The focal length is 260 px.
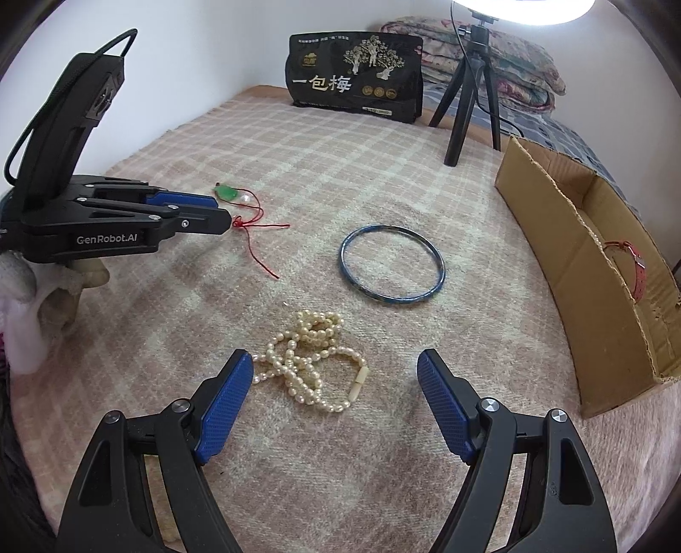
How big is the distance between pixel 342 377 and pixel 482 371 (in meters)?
0.076

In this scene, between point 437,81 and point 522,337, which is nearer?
point 522,337

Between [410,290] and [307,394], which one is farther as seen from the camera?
[410,290]

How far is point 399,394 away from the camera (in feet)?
0.383

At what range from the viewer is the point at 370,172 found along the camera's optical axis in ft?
0.780

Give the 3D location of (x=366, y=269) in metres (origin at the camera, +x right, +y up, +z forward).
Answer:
(0.019, 0.008, 0.163)

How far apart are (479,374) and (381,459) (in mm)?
68

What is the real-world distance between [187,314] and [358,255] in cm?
11.7

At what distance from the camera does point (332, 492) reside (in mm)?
89

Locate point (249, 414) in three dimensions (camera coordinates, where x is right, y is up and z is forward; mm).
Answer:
(-42, -64, 111)

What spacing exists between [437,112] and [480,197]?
0.211m

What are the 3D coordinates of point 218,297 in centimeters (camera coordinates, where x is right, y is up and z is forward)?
(-7.3, -0.9, 15.2)

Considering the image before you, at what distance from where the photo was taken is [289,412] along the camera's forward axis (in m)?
0.113

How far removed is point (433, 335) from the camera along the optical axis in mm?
135

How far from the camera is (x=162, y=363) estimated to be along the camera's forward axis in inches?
4.93

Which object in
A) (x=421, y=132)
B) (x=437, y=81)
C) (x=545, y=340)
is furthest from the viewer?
(x=437, y=81)

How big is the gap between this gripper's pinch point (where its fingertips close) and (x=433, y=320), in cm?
5.7

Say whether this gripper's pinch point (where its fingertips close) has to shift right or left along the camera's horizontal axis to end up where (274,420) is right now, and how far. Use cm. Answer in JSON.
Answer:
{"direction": "left", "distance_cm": 3.0}

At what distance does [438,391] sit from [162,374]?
14.4 centimetres

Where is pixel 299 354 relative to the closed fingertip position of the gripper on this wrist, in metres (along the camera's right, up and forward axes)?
(-0.020, 0.000, 0.001)

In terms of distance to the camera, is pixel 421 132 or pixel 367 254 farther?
pixel 421 132

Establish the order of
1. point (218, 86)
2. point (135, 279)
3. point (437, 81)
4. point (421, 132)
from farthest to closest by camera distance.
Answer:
1. point (437, 81)
2. point (218, 86)
3. point (421, 132)
4. point (135, 279)

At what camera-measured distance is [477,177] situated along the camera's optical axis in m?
0.243

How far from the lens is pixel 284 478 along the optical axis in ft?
0.304

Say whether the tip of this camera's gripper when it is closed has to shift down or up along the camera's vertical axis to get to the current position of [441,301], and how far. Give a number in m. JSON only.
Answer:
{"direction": "up", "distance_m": 0.025}

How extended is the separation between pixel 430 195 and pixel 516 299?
118mm

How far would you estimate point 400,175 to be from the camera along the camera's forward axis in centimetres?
23.5
